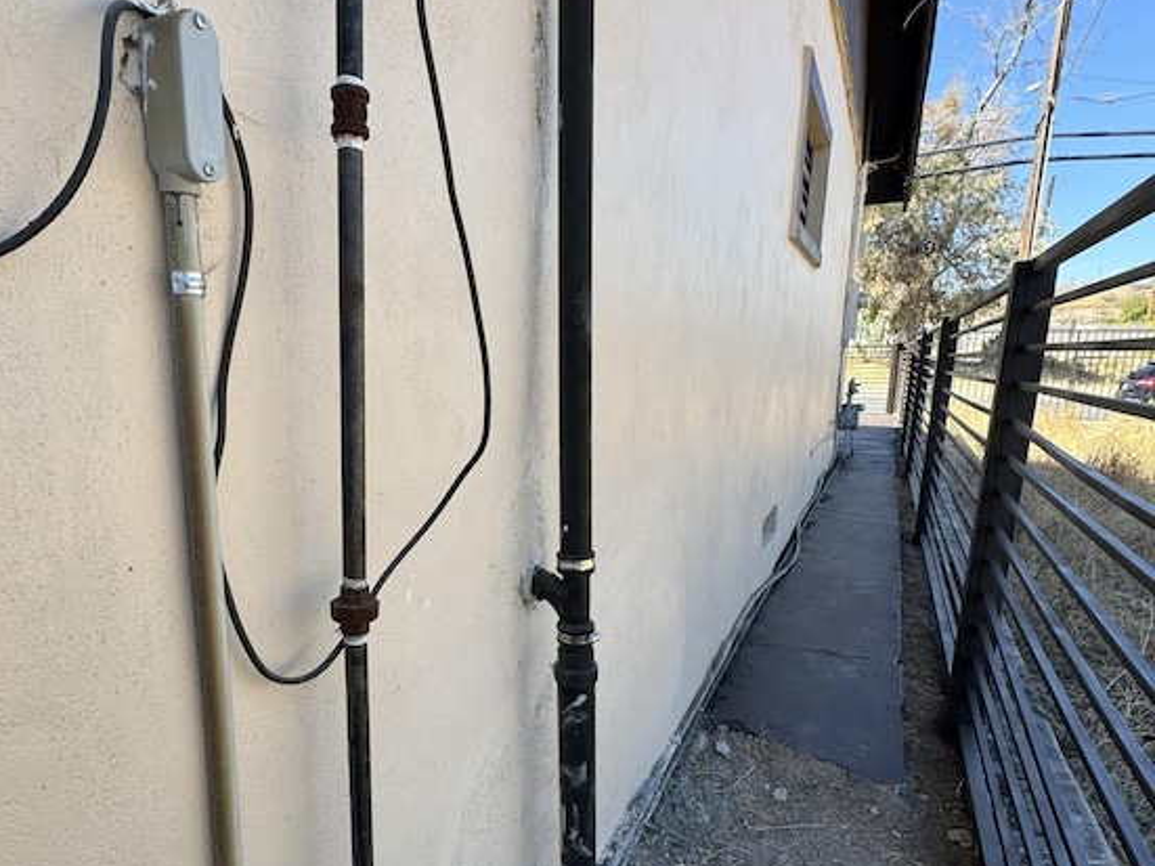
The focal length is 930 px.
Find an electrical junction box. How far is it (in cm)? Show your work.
Pixel: (183, 101)
Endpoints: (175, 13), (189, 191)
Apparent size = sqrt((189 - 175)^2 + (191 - 13)^2) = 179 px
Physical size: about 18.8 cm
Depth = focal length * physical size / apparent size = 930 * 18.8 / 179 = 97.7 cm
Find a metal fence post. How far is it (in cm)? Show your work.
Pixel: (1000, 466)
Endpoints: (950, 726), (1034, 265)
Apparent size = sqrt((1034 - 950)^2 + (726 - 265)^2) = 469 px
Physical size: about 136.4 cm
Depth = focal length * physical size / apparent size = 930 * 136.4 / 469 = 270.5 cm
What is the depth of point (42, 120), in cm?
92.5
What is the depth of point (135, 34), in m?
0.98
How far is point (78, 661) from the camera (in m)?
0.99
